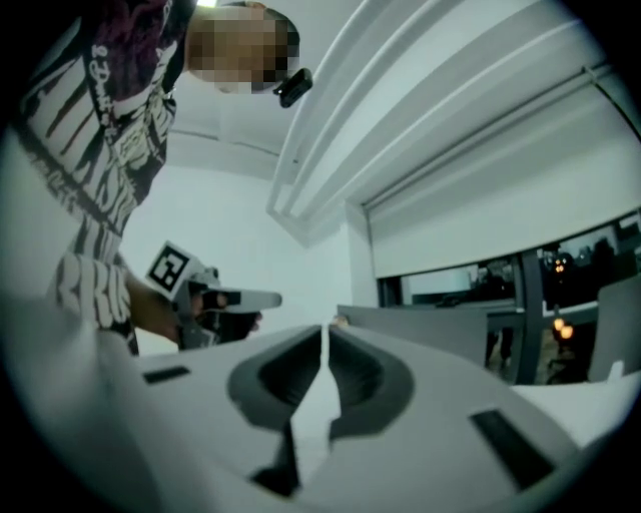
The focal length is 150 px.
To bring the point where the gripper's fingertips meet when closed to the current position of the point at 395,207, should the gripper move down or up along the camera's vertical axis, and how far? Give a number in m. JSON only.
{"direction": "up", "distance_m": 0.362}

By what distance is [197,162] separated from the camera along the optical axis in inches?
54.52

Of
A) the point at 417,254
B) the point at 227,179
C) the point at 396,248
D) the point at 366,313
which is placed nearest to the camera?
the point at 366,313

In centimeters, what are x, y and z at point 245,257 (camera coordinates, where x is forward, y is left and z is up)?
(144.5, 81.5, -4.7)

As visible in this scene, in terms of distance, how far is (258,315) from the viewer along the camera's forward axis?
21.1 cm

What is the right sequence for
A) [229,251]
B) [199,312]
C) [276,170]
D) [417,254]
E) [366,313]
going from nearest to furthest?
[199,312], [366,313], [417,254], [276,170], [229,251]

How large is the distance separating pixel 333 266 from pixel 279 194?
1237 millimetres

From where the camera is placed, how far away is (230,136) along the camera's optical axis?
1678mm

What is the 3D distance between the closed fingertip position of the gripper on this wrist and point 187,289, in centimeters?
16.2

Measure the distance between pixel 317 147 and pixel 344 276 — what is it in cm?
91.2

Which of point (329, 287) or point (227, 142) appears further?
point (227, 142)

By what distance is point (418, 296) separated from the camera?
968 mm

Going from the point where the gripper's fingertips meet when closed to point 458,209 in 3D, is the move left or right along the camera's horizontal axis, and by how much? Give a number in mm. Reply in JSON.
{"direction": "right", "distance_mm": 673}

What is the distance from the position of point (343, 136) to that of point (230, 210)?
1.346 meters

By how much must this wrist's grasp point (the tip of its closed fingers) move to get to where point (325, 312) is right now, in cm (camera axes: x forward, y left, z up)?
(115.4, -0.4, -46.6)

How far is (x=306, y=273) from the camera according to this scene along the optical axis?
171.4 cm

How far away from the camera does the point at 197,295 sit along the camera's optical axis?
158 mm

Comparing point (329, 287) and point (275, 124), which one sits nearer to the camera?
point (329, 287)

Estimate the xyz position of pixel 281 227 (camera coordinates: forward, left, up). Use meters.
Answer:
(1.728, 0.511, 0.289)

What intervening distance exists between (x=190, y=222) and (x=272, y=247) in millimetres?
923

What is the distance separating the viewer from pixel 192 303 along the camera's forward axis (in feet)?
0.507

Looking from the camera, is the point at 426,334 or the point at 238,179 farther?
the point at 238,179

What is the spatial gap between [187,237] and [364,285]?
66.48 inches

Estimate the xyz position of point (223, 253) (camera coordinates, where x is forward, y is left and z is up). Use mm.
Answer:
(1340, 1010, -15)

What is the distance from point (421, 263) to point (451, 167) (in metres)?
0.563

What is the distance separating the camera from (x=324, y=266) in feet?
4.527

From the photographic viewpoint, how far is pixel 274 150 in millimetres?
2069
